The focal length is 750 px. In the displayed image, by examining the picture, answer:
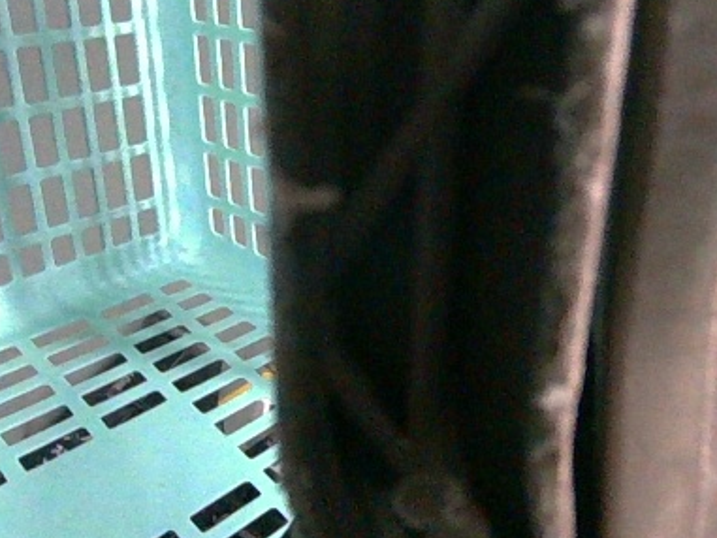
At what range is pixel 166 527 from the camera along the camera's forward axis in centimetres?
26.4

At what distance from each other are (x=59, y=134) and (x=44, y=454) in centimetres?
12.9

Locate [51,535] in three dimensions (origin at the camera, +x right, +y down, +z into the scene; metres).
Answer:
(-0.101, 0.088, 0.261)

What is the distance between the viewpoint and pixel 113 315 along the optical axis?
335mm

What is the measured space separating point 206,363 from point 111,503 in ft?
0.226

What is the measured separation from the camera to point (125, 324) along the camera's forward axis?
330mm

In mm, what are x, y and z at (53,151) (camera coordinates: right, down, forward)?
(-125, -49, 317)

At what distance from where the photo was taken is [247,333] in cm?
32.2

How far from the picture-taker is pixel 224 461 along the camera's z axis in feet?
0.871

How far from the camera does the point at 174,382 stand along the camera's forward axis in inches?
11.91

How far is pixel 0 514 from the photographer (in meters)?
0.271

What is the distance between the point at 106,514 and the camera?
0.886 ft

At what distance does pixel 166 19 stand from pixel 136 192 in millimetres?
80

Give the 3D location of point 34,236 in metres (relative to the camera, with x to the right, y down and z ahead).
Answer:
(-0.136, -0.014, 0.328)

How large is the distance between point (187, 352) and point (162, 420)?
41 mm

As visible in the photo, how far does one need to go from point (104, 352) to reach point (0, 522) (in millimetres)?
73

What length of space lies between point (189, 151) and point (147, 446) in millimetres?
138

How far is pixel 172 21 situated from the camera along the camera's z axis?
1.043ft
